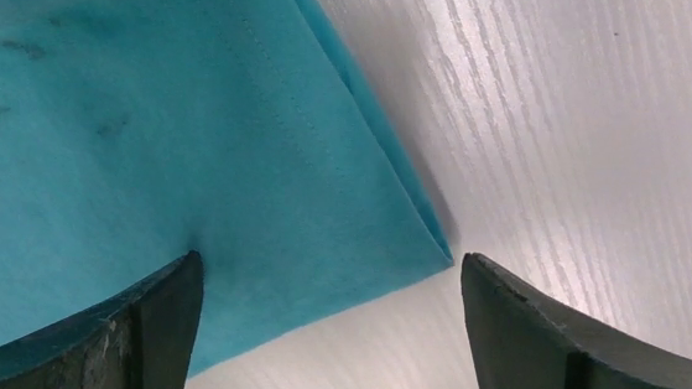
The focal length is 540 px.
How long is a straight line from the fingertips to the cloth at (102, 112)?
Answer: 70 mm
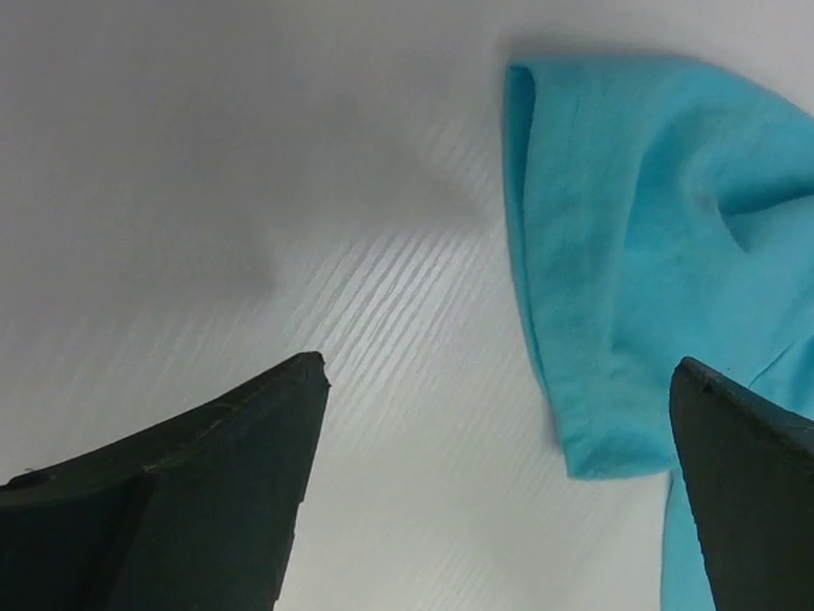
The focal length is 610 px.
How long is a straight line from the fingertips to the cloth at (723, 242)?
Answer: 111 mm
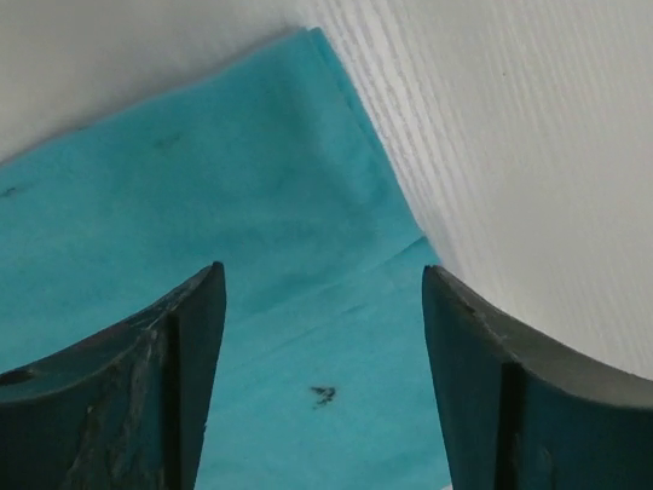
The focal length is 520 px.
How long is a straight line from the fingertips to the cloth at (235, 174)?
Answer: 56 mm
